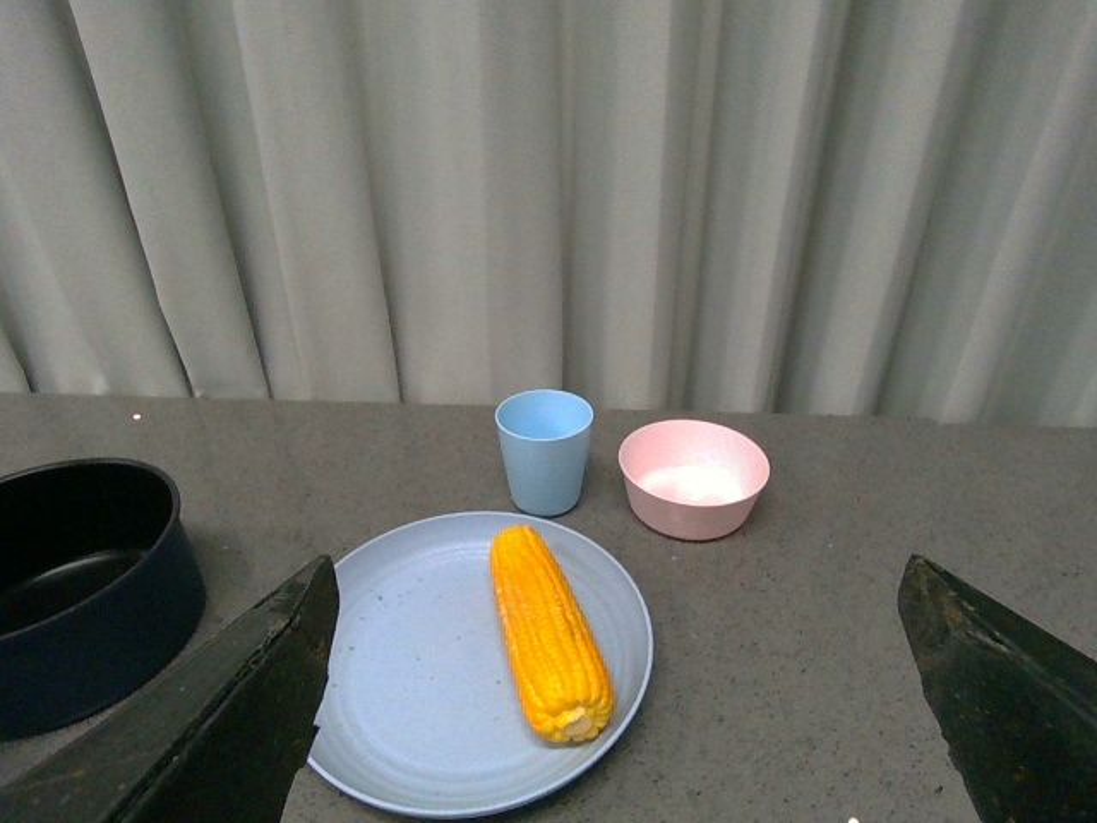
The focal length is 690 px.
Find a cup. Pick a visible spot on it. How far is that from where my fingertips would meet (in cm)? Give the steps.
Where the fingertips would meet: at (603, 573), depth ~ 10.0 cm
Cup: at (542, 424), depth ~ 57.7 cm
Ahead = object depth - fingertip depth = 57.7 - 10.0 = 47.7 cm
Right of the fingertips ~ -1.4 cm
Down from the fingertips ~ -1.9 cm
Distance = sqrt(ahead**2 + right**2 + down**2) = sqrt(47.7**2 + (-1.4)**2 + (-1.9)**2) = 47.8 cm
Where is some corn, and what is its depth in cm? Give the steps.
Position in the image: (557, 667)
Edge pixels: (507, 646), (587, 622)
Span in pixels = sqrt((587 - 507)**2 + (646 - 622)**2) = 84 px
True span ~ 4.9 cm
Depth = focal length * true span / span in pixels = 690 * 4.9 / 84 = 40.3 cm
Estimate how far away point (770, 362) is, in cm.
69.7
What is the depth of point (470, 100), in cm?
56.6
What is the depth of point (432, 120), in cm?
58.5
